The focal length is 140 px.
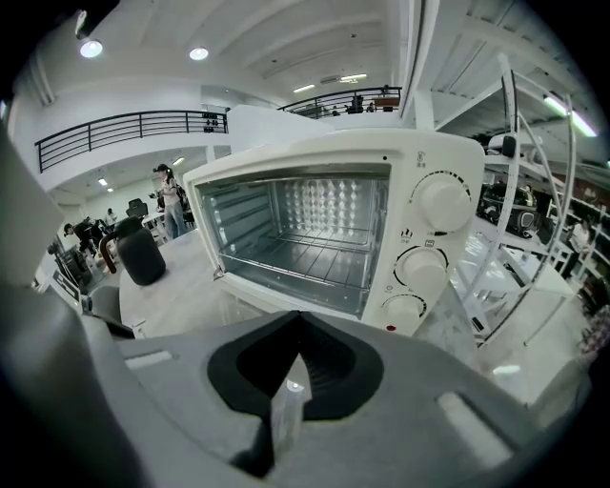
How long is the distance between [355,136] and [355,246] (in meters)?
0.328

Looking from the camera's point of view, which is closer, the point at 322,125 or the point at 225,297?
the point at 225,297

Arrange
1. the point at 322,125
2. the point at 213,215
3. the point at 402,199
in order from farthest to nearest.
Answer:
the point at 322,125 > the point at 213,215 > the point at 402,199

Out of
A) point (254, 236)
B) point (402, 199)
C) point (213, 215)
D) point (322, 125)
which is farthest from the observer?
point (322, 125)

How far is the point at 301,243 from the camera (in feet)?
1.391

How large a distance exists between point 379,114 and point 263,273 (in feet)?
17.466

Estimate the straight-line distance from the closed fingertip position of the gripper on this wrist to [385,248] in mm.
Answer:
103

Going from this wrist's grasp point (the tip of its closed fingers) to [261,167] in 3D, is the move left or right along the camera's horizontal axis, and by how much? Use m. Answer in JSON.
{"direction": "left", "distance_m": 0.036}

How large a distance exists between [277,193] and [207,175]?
0.816 ft

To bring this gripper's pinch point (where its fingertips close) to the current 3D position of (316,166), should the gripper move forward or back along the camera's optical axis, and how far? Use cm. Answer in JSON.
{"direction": "forward", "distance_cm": 2.4}

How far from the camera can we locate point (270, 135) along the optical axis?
3.552 metres

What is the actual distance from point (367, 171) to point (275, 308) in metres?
0.261

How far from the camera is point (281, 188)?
1.349ft

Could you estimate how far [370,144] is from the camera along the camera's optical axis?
3.58 inches

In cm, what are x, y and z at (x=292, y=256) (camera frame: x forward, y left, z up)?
(37.7, 2.2, -4.3)

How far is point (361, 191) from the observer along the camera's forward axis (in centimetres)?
32.3

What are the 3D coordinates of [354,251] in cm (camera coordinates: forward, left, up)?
(37.3, -14.4, -2.9)

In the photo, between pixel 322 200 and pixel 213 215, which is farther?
pixel 322 200

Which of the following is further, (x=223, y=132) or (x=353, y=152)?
(x=223, y=132)

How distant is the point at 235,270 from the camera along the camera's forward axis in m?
0.347

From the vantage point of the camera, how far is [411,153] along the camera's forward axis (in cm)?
8.1

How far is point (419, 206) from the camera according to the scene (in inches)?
3.64

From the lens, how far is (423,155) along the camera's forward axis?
7.7 centimetres

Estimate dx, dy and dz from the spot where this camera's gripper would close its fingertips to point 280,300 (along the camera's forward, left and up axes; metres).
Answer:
(0.142, 0.029, -0.056)

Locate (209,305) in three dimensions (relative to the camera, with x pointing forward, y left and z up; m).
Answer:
(0.276, 0.205, -0.146)

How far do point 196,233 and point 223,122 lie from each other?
5.848 m

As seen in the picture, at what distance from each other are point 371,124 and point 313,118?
2.040 meters
